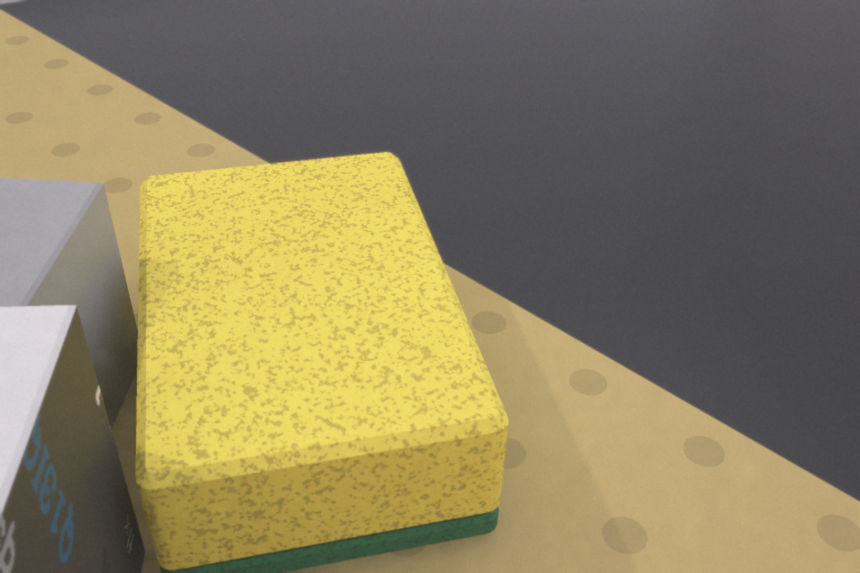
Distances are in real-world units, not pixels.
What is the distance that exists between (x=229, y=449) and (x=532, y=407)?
81 mm

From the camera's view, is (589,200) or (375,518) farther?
(589,200)

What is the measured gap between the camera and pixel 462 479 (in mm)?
172

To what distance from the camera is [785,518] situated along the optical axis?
0.626 feet

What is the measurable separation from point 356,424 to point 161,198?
91mm

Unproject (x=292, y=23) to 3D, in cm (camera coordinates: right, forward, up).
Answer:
(-41.9, 277.2, 80.1)

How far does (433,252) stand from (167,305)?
59mm

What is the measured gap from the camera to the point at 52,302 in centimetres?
17.2

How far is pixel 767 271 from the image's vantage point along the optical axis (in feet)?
5.987

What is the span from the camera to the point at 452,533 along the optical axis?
0.182 m

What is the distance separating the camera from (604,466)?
20.1 centimetres

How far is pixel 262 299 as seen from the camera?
0.192 metres

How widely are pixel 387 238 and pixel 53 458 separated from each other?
0.326 ft

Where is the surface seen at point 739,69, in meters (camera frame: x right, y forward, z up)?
(0.878, 2.582, 0.617)

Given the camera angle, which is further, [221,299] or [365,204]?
[365,204]

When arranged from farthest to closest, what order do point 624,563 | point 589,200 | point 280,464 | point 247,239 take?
1. point 589,200
2. point 247,239
3. point 624,563
4. point 280,464

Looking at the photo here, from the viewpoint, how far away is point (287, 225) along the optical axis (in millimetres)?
214

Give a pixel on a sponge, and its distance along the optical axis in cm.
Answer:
(305,372), 17.5 cm
